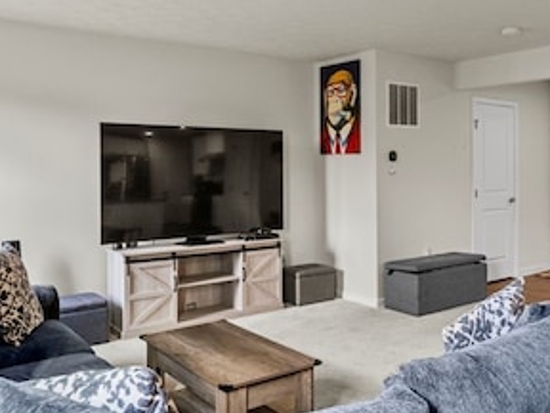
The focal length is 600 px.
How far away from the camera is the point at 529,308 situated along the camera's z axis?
2.00 metres

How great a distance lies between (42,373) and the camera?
2.68 metres

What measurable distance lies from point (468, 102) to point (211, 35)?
2.83 m

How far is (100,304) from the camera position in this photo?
4529 millimetres

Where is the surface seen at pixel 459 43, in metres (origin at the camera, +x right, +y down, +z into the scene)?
(1.61, -1.42, 5.00)

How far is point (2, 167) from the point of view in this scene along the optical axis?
188 inches

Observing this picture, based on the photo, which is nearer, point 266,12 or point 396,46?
point 266,12

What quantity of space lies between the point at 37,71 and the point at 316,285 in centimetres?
293

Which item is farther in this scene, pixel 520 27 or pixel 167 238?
pixel 167 238

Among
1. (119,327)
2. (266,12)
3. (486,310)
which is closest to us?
(486,310)

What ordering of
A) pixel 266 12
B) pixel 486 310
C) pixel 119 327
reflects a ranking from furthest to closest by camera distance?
pixel 119 327
pixel 266 12
pixel 486 310

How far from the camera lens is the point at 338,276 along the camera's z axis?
5995mm

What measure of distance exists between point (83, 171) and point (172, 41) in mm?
1316

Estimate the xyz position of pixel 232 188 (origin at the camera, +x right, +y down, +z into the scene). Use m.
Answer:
(-0.36, -0.18, 5.59)

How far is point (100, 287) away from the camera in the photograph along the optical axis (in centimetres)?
520

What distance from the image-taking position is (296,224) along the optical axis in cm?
611

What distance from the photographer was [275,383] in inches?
109

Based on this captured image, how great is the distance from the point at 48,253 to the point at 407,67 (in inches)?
137

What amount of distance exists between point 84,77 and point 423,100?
3.04m

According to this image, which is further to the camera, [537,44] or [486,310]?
[537,44]

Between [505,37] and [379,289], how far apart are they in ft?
8.20

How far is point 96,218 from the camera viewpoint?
514 cm

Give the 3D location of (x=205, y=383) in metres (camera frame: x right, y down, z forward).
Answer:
(-0.29, 0.77, 2.78)
